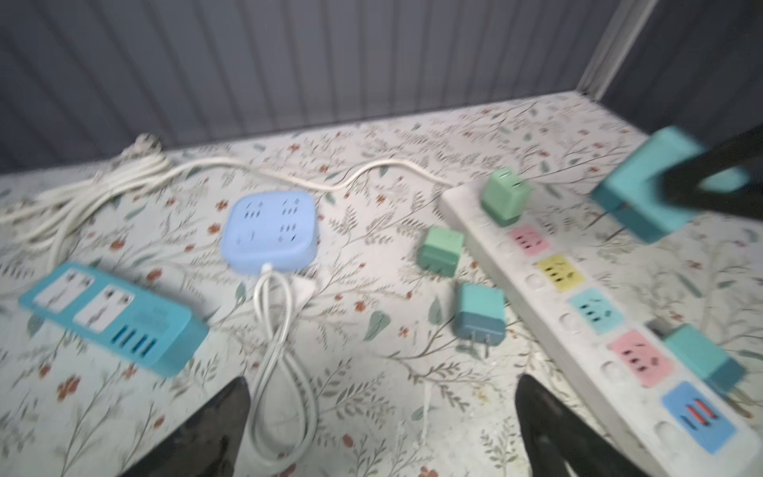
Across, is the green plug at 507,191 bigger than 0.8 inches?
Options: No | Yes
Yes
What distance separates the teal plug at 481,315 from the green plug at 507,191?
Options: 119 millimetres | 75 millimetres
119 millimetres
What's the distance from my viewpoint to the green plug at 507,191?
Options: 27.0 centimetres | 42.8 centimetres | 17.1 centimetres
27.0 centimetres
